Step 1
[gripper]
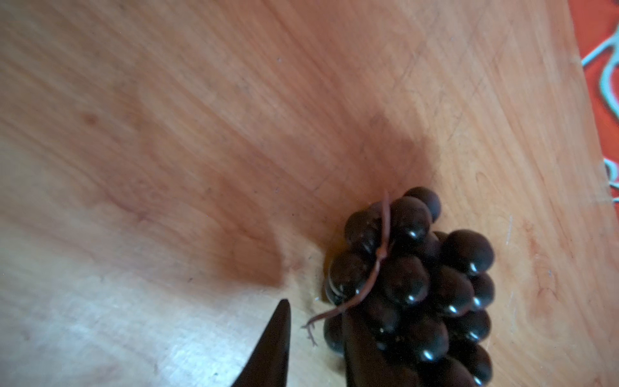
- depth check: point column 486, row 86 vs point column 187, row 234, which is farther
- Point column 486, row 86
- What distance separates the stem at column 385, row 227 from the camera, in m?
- Roughly 0.093 m
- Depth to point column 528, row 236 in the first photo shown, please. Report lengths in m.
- Roughly 0.194 m
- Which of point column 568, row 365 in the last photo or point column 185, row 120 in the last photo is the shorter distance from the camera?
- Point column 185, row 120 in the last photo
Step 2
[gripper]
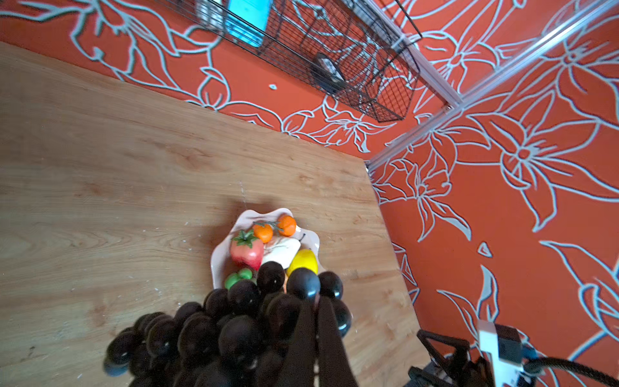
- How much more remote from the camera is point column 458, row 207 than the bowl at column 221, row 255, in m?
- Roughly 0.348 m
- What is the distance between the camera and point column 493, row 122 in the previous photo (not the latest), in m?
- Roughly 0.152 m
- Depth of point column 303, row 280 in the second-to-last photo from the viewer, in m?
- Roughly 0.109 m
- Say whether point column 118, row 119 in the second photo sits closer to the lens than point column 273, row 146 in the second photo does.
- Yes
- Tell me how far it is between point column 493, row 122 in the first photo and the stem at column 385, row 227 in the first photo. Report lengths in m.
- Roughly 0.125 m
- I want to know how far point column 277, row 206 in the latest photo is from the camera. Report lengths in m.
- Roughly 0.570 m
